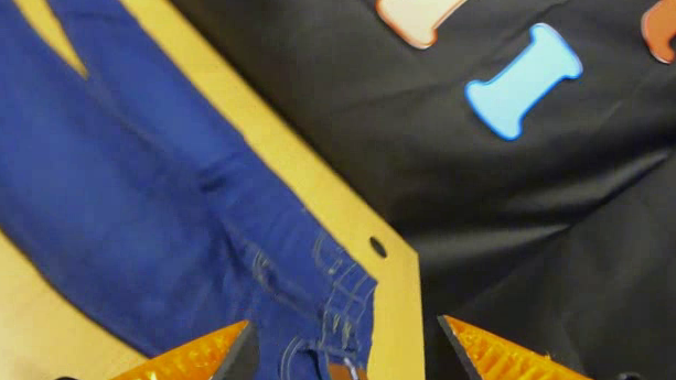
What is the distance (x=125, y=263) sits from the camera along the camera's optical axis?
0.254m

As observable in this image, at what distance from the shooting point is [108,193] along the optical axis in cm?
28.1

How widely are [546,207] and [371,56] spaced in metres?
0.613

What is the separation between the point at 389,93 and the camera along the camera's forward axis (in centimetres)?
69.3

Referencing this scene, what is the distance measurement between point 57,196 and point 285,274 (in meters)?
0.277

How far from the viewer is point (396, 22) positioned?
0.618 m

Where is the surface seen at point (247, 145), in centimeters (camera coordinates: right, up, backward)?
(-14.0, 7.6, -52.8)

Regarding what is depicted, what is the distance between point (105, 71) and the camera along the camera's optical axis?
354 millimetres

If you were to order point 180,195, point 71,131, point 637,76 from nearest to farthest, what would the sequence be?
point 71,131
point 180,195
point 637,76

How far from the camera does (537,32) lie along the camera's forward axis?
0.580 metres

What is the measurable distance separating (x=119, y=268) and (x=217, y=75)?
540 mm

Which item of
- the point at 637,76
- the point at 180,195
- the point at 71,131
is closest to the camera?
the point at 71,131

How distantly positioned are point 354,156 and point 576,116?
0.531 metres

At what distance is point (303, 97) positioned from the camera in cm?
73.6

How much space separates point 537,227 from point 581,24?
1.972 feet

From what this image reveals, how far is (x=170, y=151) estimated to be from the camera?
1.265ft

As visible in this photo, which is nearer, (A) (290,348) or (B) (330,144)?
(A) (290,348)

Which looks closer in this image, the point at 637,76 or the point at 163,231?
the point at 163,231

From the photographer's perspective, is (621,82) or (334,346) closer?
(334,346)

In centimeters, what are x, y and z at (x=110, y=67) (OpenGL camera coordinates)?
(-30.2, 17.6, -36.6)

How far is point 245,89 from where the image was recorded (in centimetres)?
72.0

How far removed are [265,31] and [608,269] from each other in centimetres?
104.8

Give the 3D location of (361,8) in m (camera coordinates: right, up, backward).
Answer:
(0.044, 0.415, -0.622)
